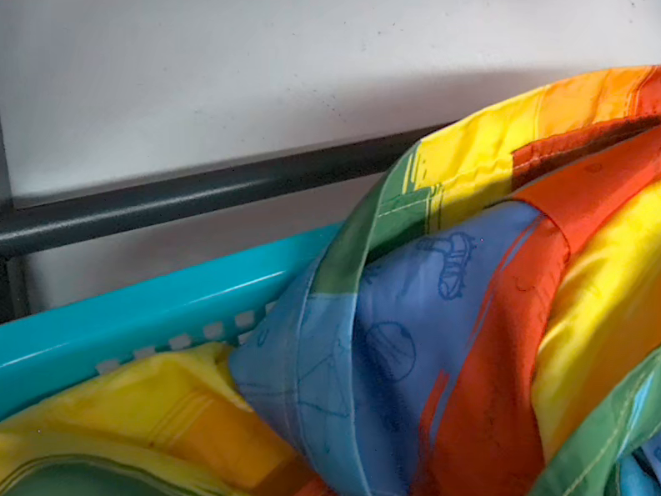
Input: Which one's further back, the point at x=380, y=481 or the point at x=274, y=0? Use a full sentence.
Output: For the point at x=380, y=481 versus the point at x=274, y=0, the deeper object is the point at x=274, y=0.
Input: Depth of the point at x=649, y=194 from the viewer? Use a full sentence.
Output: The distance from the camera to the point at x=649, y=194 is 181 millimetres.
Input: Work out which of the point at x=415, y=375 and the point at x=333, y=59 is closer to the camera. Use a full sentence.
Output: The point at x=415, y=375 and the point at x=333, y=59 differ in depth, and the closer of them is the point at x=415, y=375.
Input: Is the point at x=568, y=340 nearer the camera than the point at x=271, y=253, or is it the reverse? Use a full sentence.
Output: Looking at the point at x=568, y=340 and the point at x=271, y=253, what sits nearer the lens is the point at x=568, y=340.
